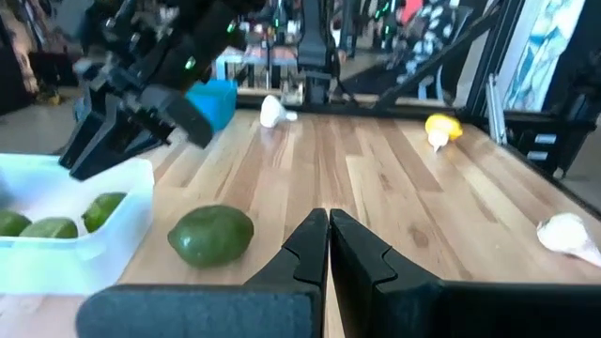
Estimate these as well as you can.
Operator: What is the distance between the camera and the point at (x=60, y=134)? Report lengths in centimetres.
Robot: ~241.3cm
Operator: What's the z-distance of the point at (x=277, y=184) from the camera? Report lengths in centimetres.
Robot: ~41.5cm
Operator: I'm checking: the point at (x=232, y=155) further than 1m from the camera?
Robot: no
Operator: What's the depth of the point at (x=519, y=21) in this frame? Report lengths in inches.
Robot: ~22.5in
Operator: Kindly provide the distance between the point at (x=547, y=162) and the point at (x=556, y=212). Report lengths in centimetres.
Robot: ~40.1cm
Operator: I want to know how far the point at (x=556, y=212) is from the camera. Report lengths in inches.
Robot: ~15.3in
